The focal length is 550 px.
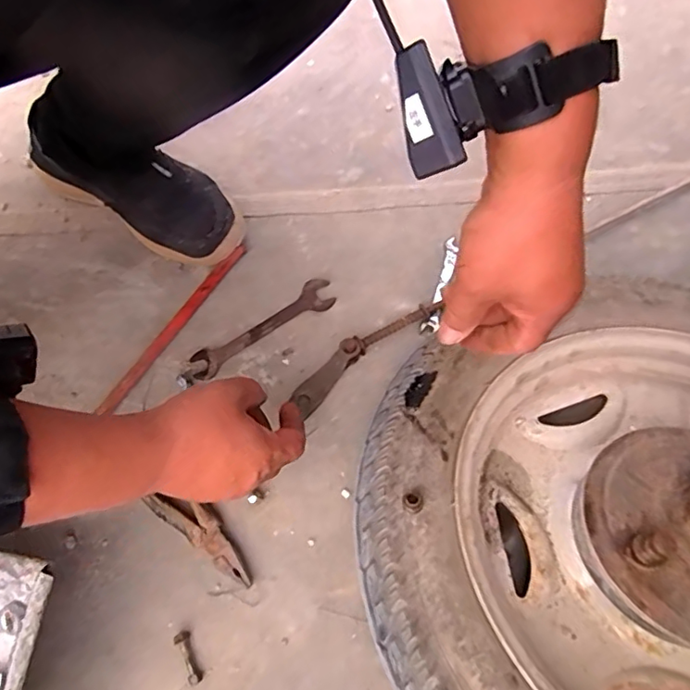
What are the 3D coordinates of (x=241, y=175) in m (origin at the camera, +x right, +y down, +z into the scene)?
(-0.124, -0.199, 0.624)

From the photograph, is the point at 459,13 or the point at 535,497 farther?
the point at 535,497

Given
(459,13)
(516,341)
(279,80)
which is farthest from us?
(279,80)

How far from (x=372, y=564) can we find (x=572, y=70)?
31.9 centimetres

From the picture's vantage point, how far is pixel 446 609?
0.37m

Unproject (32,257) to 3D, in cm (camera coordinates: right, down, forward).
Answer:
(-34.3, -9.7, 55.3)

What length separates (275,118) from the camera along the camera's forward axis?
0.66m

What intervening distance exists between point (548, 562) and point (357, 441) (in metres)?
0.17

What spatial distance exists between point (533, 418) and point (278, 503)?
22.9cm

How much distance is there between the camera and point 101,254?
1.839ft

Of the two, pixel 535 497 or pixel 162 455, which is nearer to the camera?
pixel 162 455

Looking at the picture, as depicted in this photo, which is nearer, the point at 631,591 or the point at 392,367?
the point at 631,591

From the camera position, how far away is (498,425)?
0.48 meters

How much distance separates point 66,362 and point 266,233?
0.25m

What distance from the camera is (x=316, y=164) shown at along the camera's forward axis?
2.099 ft

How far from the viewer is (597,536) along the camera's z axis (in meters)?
0.40

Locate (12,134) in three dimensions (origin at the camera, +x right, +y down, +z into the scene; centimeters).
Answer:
(-40.9, -25.9, 61.2)

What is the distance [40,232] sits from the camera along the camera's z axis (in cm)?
56.6

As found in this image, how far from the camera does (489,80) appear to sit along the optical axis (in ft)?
0.94

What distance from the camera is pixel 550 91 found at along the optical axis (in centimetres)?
28.2

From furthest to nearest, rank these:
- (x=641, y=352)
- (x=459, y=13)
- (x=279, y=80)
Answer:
1. (x=279, y=80)
2. (x=641, y=352)
3. (x=459, y=13)

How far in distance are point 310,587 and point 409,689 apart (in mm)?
122

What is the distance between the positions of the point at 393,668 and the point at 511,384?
0.23 metres
